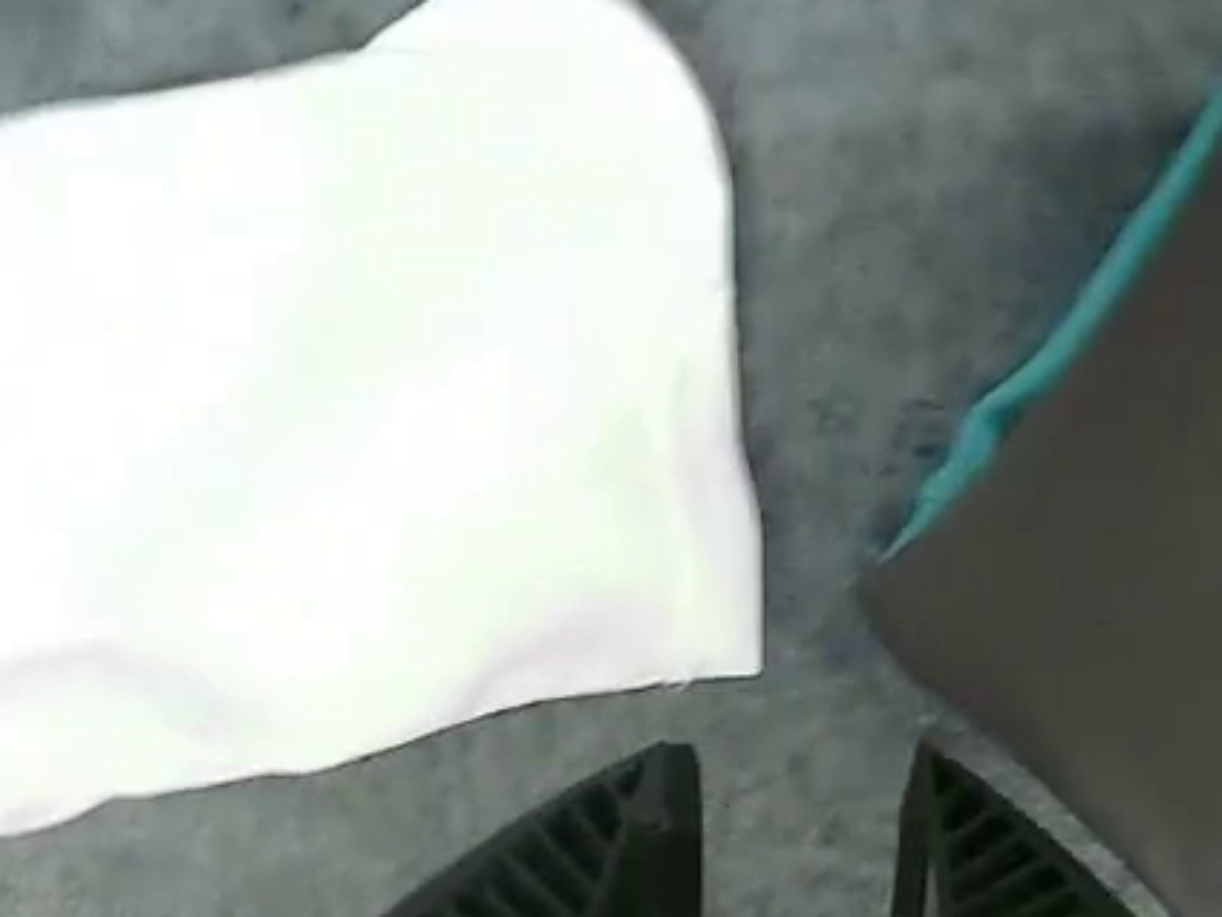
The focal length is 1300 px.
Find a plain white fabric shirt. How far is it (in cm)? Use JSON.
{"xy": [289, 416], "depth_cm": 25.5}
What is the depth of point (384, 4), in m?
0.249
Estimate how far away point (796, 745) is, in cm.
27.6
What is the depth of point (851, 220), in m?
0.264
